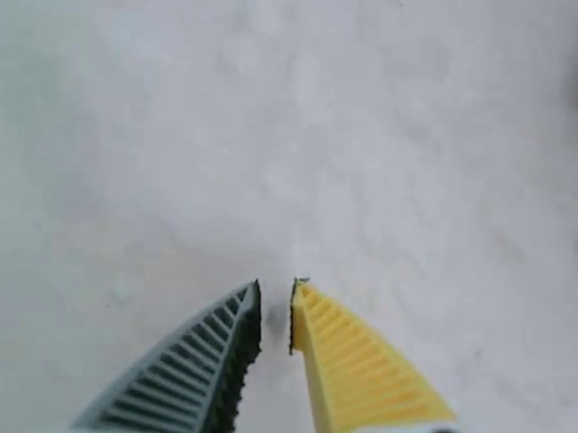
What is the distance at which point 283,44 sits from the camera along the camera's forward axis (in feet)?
0.42

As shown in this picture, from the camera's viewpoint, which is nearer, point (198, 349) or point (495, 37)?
point (198, 349)

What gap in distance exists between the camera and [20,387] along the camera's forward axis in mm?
161

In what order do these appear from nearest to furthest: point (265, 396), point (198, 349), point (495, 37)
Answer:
point (198, 349), point (495, 37), point (265, 396)

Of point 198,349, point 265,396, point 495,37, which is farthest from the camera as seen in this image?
point 265,396

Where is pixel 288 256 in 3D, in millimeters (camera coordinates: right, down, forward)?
(0, 13, 138)

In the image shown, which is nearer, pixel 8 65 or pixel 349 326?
pixel 349 326

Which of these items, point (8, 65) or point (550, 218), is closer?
point (550, 218)

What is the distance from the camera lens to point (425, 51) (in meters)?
0.12

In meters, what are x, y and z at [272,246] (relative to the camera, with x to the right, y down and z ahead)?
(-0.005, 0.009, 0.138)

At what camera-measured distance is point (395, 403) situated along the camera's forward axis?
8.5 cm

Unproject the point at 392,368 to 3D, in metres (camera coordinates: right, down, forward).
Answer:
(0.022, 0.032, 0.094)

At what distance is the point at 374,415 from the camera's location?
82 millimetres

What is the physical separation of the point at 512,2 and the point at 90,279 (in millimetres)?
151

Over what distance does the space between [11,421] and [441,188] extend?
17.2 cm

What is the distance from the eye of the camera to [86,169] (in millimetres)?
145

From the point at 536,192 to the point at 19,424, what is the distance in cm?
19.1

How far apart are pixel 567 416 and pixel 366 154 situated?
9.6cm

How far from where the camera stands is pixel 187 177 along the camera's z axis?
140 mm

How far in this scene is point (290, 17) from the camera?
128 millimetres

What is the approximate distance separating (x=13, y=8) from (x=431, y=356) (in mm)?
170

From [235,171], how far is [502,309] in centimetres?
8.8

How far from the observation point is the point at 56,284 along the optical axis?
0.15 meters
